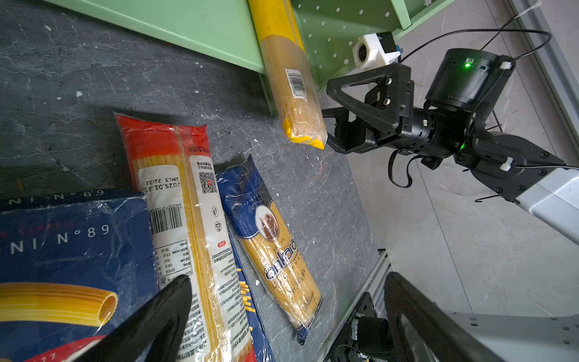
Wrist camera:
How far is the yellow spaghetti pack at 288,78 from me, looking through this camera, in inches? Estimated at 9.4 in.
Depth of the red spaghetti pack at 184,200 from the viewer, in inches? Its depth is about 7.8 in.
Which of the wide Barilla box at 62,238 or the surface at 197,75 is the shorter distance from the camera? The wide Barilla box at 62,238 is closest.
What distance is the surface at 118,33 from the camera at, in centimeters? 25.9 cm, roughly.
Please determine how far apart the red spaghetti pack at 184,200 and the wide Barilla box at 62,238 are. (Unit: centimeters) approx 8.1 cm
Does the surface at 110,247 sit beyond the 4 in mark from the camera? yes
